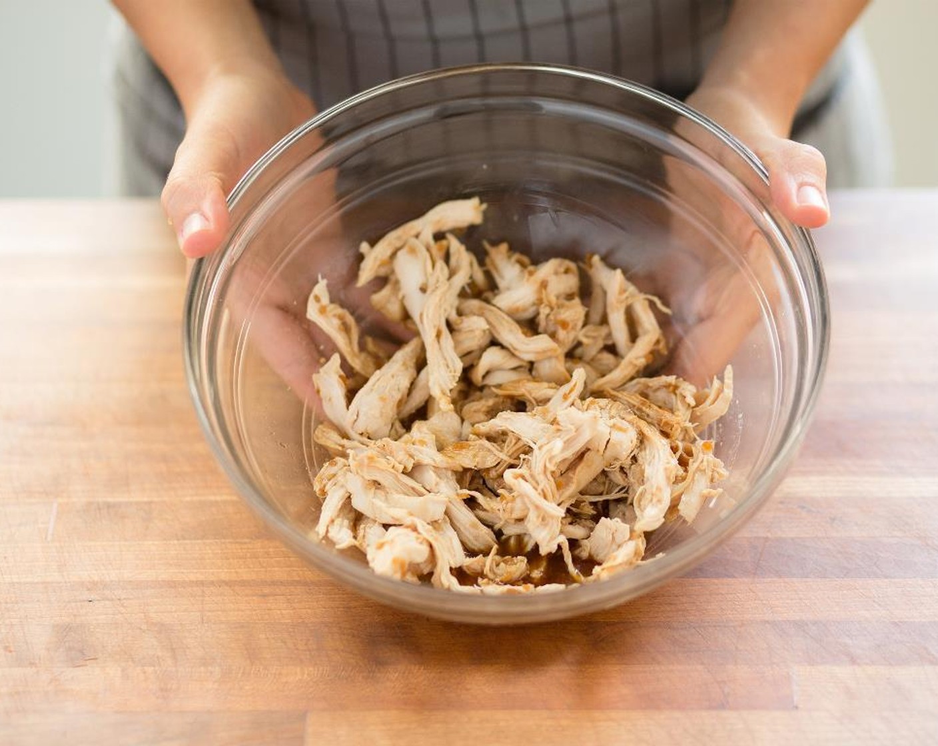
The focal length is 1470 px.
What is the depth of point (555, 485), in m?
0.568
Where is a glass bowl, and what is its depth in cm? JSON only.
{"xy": [537, 204], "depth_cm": 65.4}
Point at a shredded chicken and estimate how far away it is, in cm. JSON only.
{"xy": [503, 417], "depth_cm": 59.1}
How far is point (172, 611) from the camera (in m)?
0.590
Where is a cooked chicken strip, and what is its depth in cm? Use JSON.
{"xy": [439, 337], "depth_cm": 62.1}
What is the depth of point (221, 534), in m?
0.614
